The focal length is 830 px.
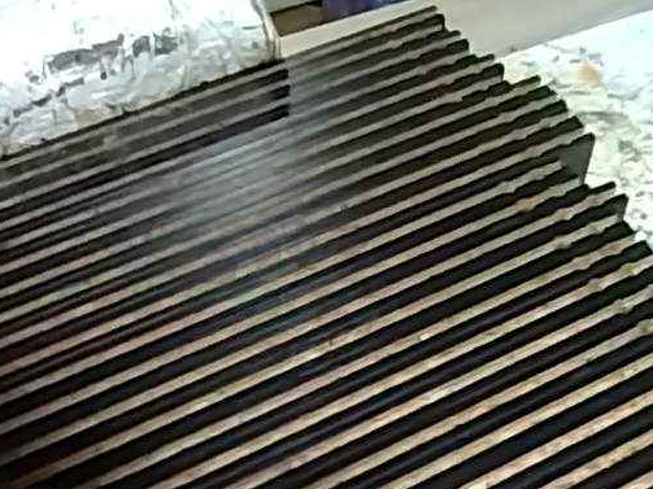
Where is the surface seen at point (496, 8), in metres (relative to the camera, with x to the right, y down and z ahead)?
(0.132, -0.183, 0.646)

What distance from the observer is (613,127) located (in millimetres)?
546

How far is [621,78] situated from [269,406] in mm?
353

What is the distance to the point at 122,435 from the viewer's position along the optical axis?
0.373 meters

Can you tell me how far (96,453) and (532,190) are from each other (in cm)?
26.0

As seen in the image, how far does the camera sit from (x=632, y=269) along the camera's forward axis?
411 millimetres

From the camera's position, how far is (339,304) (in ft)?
1.347

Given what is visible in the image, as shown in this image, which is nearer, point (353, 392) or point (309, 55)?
point (353, 392)

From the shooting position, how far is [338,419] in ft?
1.211

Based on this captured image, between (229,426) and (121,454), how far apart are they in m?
0.049

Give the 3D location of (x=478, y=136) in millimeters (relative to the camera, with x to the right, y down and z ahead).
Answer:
(88, -62, 479)

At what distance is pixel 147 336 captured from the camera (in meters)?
0.406

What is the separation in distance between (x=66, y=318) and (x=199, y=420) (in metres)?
0.095

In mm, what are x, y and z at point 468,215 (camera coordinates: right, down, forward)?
(76, -15, 442)

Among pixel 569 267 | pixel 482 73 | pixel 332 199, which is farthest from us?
pixel 482 73

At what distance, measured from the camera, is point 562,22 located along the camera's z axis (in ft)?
2.107

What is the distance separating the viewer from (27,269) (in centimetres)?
44.1

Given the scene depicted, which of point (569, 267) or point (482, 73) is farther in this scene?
point (482, 73)

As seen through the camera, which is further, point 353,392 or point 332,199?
point 332,199

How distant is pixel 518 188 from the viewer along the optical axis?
0.450 metres

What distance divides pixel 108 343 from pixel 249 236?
0.308 feet

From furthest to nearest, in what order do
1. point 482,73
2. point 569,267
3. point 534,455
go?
point 482,73 → point 569,267 → point 534,455

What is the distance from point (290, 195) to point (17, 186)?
16.0 cm
